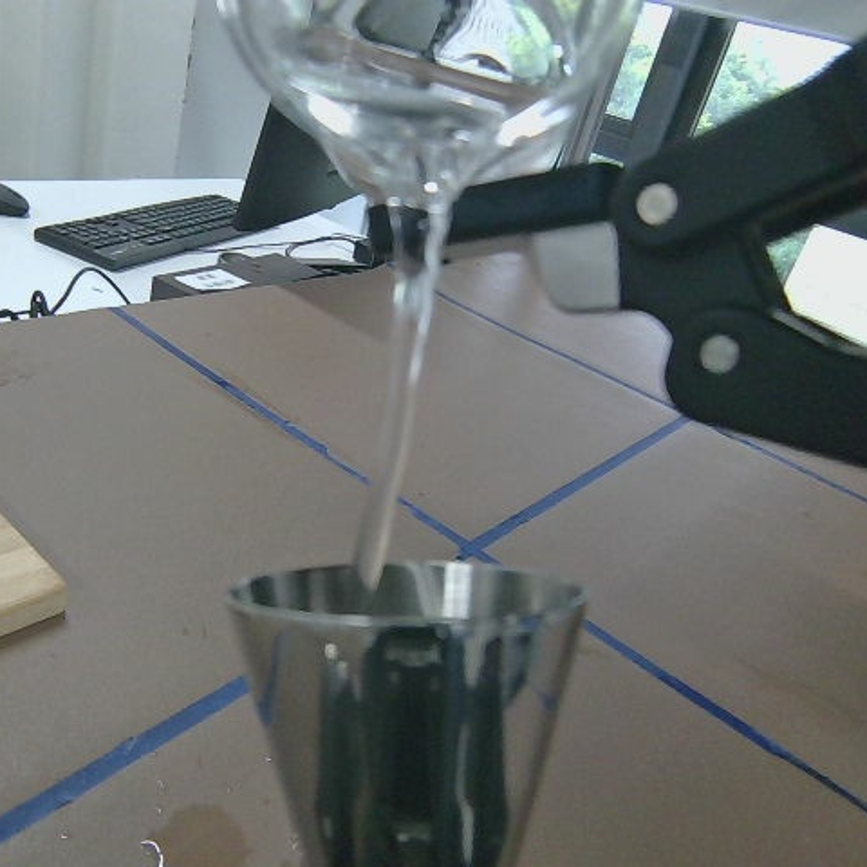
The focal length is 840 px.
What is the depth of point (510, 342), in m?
0.904
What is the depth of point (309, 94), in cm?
10.1
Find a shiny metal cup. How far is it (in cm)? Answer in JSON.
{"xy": [407, 699], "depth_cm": 9.5}
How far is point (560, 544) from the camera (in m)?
0.567
